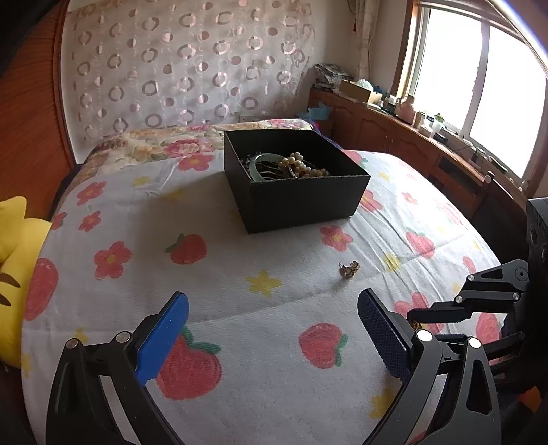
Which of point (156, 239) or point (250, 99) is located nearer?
point (156, 239)

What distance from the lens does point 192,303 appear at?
0.142 metres

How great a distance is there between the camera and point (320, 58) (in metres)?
1.599

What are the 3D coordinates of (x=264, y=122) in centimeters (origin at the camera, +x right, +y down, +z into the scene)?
(-5.8, -72.7, 125.0)

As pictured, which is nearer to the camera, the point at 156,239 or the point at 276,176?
the point at 156,239

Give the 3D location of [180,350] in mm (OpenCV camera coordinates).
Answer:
(-63, 78, 115)

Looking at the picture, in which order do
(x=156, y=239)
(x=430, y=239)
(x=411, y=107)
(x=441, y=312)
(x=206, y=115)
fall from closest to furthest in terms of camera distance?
(x=441, y=312) < (x=156, y=239) < (x=430, y=239) < (x=411, y=107) < (x=206, y=115)

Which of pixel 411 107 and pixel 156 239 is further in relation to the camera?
pixel 411 107

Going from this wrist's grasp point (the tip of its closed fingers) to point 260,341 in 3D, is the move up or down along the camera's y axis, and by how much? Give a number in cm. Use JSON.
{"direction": "down", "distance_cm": 3.9}

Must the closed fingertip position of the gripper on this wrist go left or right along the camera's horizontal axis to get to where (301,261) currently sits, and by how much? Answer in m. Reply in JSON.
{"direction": "right", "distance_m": 0.024}

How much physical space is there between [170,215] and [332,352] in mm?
196

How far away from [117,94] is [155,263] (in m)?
2.010

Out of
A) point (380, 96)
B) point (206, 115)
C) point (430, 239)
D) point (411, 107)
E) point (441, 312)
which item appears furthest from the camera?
point (206, 115)

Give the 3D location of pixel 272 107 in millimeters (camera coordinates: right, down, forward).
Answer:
(-17, -1257, 1859)

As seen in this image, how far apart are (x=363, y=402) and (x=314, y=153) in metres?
0.288

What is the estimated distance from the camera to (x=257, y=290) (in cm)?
15.7

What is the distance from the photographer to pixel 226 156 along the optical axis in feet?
0.785

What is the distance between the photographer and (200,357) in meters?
0.114

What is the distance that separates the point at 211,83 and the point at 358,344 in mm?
2066

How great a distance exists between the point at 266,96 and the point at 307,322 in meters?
2.138

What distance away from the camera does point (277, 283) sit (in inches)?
6.45

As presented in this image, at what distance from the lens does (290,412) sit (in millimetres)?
95

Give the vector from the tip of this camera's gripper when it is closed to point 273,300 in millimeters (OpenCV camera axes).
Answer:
(0, 16, 22)

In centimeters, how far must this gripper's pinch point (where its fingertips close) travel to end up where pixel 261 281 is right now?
3.5

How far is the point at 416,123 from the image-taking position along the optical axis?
3.907 feet

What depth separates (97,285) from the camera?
0.132 metres

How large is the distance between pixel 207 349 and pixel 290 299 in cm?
7.3
